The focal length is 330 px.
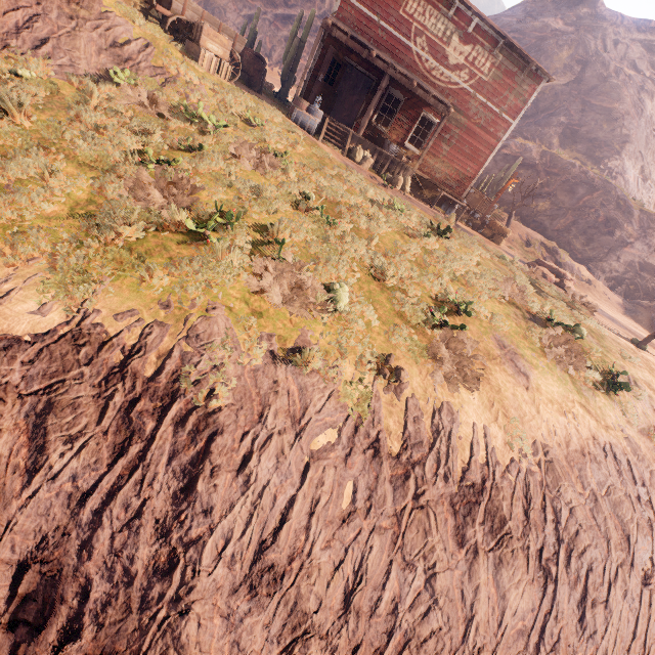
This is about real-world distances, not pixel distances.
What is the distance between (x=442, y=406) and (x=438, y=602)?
2824 millimetres

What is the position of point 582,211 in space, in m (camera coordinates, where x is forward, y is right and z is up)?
(27.64, 21.55, 9.80)

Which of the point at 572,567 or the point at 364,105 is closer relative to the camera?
the point at 572,567

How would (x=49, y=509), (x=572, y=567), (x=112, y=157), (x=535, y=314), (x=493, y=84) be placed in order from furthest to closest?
(x=493, y=84) → (x=535, y=314) → (x=112, y=157) → (x=572, y=567) → (x=49, y=509)

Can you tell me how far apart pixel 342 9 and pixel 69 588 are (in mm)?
19579

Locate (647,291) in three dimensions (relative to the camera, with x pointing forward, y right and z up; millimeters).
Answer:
(27109, 26474, 3007)

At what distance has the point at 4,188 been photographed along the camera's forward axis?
5.23 meters

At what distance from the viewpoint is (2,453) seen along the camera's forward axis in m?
3.69

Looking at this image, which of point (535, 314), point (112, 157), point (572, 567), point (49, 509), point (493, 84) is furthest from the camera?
point (493, 84)

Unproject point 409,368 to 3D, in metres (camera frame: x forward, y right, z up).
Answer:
(5.96, 1.50, -0.75)

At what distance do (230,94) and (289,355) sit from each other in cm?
1006

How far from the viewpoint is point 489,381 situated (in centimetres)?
682

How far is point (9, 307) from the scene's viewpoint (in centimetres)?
416

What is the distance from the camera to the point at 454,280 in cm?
901

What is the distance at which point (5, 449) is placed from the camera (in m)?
3.69

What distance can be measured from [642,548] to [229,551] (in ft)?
24.9

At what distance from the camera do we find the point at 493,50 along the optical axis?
14797 millimetres

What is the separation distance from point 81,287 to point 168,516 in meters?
3.24

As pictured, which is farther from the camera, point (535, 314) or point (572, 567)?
point (535, 314)

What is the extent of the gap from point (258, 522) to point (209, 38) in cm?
1420

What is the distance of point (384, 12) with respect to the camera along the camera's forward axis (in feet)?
45.7

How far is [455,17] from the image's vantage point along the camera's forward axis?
46.3 ft

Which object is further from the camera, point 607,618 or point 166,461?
point 607,618
